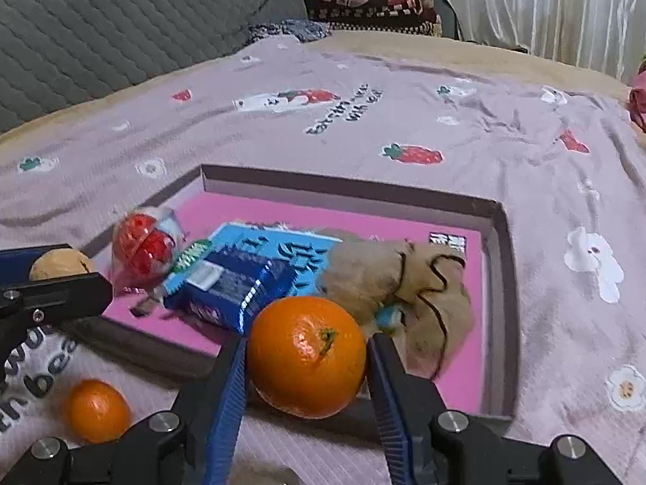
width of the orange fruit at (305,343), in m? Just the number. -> 0.034
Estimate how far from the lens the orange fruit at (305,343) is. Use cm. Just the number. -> 10.6
